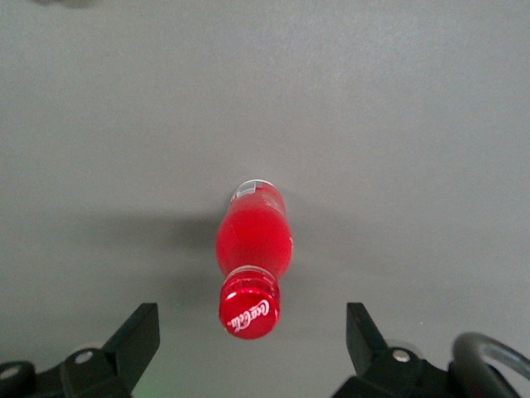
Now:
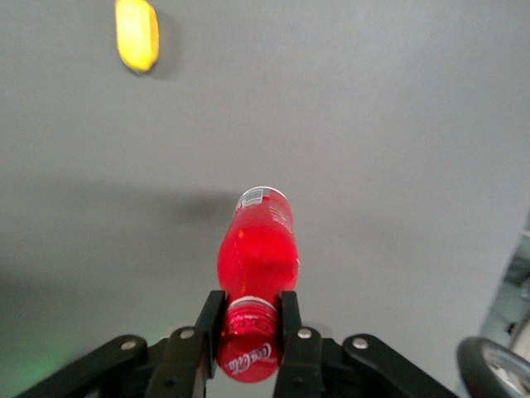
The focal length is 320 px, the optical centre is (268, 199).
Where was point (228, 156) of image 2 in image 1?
[199, 119]
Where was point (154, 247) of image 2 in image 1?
[101, 270]
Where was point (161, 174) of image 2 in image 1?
[98, 156]
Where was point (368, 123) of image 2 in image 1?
[411, 49]
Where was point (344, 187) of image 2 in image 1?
[381, 156]
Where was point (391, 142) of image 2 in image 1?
[449, 78]
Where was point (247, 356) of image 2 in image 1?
moved
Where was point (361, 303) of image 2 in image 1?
[419, 333]
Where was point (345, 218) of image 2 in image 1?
[387, 204]
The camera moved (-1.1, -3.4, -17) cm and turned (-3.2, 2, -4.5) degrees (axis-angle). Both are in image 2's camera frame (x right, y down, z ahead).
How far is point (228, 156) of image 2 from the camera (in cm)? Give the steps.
In image 1: (199, 119)
Lens distortion: small
Corrected for the turn = (199, 119) rotated by (3.2, -2, 4.5) degrees = (193, 93)
Shift in y = 93 - 156 = -63 px
Pixels from centre = 93 - 199 = -106 px
Depth = (focal length × move down - pixels from centre × move ahead) / shift = (320 × (-3.4) - (-106) × (-17)) / (-63) = (-1088 - 1802) / (-63) = -2890 / (-63) = 45.9 cm
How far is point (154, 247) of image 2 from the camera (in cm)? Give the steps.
In image 1: (101, 270)
Lens distortion: small
Corrected for the turn = (101, 270) rotated by (3.2, -2, 4.5) degrees = (84, 239)
Shift in x = 84 - 154 = -70 px
Pixels from centre = 84 - 268 = -184 px
Depth = (focal length × move right - pixels from centre × move ahead) / shift = (320 × (-1.1) - (-184) × (-17)) / (-70) = (-352 - 3128) / (-70) = -3480 / (-70) = 49.7 cm
